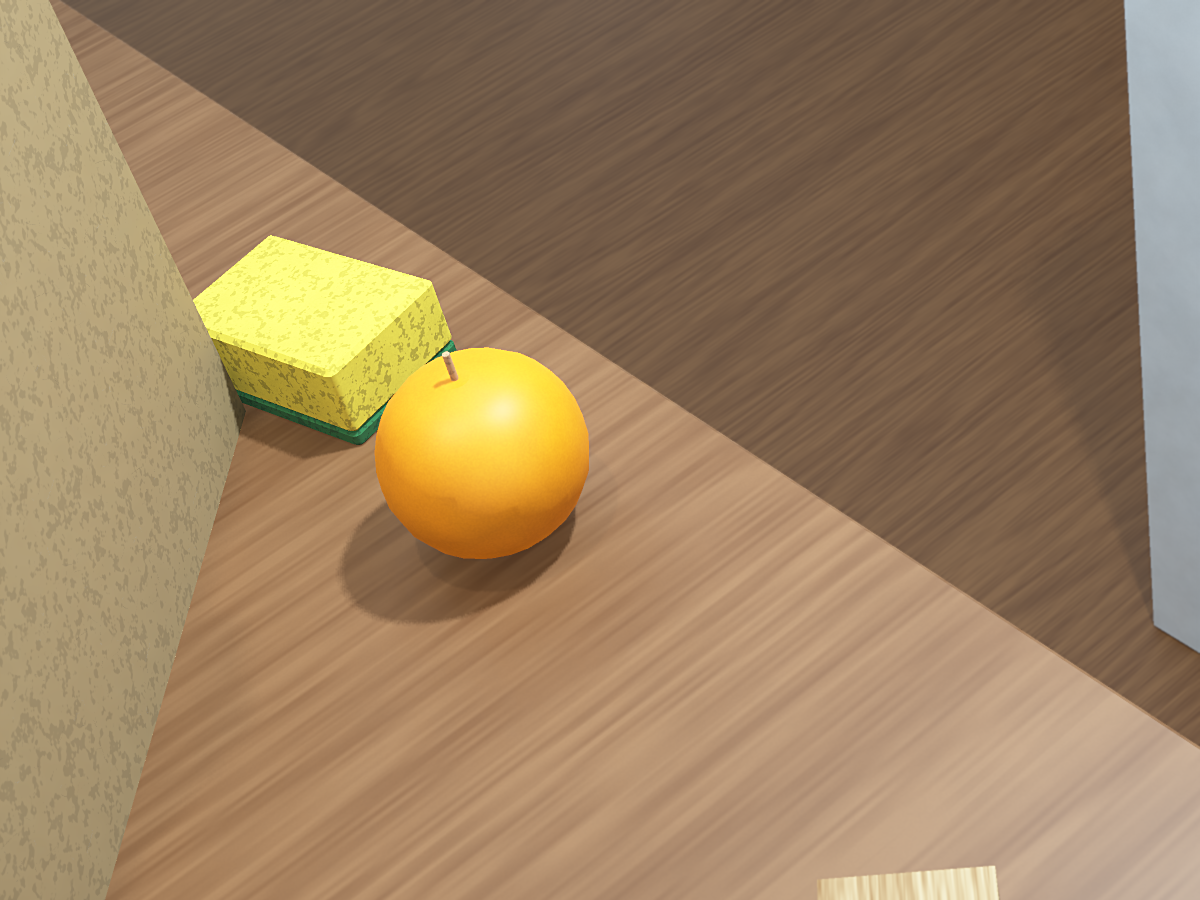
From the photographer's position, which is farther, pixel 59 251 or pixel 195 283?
pixel 195 283

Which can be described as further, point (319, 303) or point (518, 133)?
point (518, 133)

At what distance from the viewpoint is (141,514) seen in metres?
0.589

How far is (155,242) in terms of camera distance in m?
0.631

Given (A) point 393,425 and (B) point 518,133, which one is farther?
(B) point 518,133

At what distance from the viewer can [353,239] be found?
76.4 cm

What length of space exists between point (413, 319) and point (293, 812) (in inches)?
7.91

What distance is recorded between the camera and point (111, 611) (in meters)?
0.559

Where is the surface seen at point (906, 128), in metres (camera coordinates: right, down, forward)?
(0.375, -0.394, 2.206)

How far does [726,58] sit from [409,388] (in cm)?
193.9

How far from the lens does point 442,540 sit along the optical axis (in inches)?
22.45

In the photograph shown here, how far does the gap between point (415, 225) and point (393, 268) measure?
1584 millimetres

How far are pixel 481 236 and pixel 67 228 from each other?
5.556 feet

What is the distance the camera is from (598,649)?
55.6cm

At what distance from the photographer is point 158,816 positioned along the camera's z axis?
0.548 m

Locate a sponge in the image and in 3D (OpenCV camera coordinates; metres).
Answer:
[321, 334], at (-0.101, -0.042, 0.654)

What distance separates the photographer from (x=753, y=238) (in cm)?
211.1

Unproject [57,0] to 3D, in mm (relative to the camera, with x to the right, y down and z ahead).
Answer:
(-308, -256, 1024)
